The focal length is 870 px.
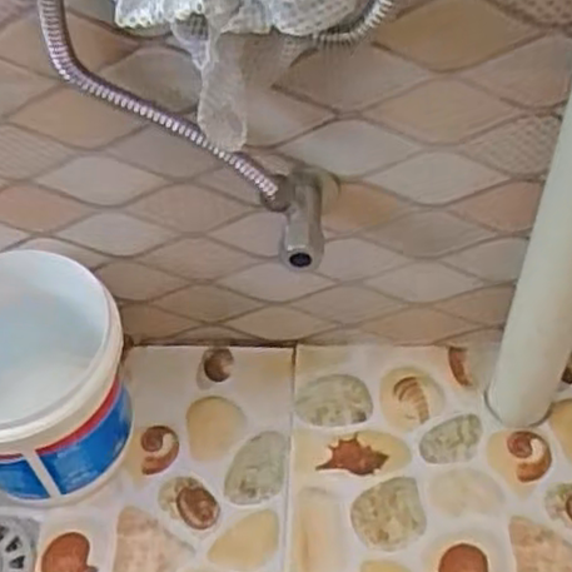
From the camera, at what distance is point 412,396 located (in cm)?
73.8

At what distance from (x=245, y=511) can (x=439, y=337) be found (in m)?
0.222

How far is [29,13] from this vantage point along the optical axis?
51.3 centimetres

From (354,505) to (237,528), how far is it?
9.3cm

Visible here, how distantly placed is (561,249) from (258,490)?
0.298 m

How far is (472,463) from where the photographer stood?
0.698 metres

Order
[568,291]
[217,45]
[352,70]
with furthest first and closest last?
[568,291] → [352,70] → [217,45]

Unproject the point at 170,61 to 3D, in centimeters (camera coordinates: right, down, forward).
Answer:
(-7.2, -14.0, 53.6)

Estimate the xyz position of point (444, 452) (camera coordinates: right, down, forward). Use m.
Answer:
(0.126, 0.133, 0.705)

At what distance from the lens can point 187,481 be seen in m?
0.701

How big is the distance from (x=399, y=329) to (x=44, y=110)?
0.351 m

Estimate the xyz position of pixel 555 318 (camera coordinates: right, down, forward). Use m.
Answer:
(0.189, 0.023, 0.623)

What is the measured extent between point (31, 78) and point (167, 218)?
15.2 centimetres

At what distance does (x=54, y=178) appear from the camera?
2.064 ft

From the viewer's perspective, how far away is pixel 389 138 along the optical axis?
0.580m

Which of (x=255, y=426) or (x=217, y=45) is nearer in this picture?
(x=217, y=45)

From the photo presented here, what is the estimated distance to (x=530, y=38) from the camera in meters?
0.517

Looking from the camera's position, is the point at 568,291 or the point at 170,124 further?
the point at 568,291

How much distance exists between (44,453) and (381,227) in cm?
29.7

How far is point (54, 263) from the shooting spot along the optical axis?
0.661 metres

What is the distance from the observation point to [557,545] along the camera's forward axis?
65.4cm

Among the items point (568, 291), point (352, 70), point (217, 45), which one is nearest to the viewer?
point (217, 45)

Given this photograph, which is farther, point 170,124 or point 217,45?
point 170,124
